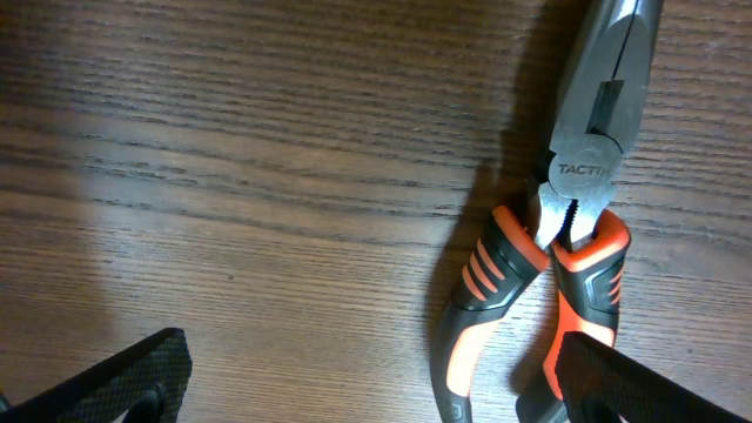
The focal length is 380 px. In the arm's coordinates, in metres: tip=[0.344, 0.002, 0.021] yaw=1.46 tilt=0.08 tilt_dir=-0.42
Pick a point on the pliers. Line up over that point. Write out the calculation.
Pliers: pixel (568, 223)
Where the gripper would land: (375, 272)
Error right in the image ≈ 0.049 m
Error up in the image ≈ 0.027 m
Image right, in the arm's axes = (cos(yaw), sin(yaw)) = (cos(1.46), sin(1.46)) = (0.111, 0.994)
Image up, in the arm's axes = (-sin(yaw), cos(yaw)) = (-0.994, 0.111)
Move = error right × image right + error up × image up = 0.049 × (0.111, 0.994) + 0.027 × (-0.994, 0.111) = (-0.021, 0.052) m
Goal = tip + move = (0.344, 0.002) + (-0.021, 0.052) = (0.323, 0.054) m
Distance to move = √((-0.021)² + 0.052²) = 0.056 m
Lined up already (within 0.02 m)? 0.056 ≥ 0.02, so no
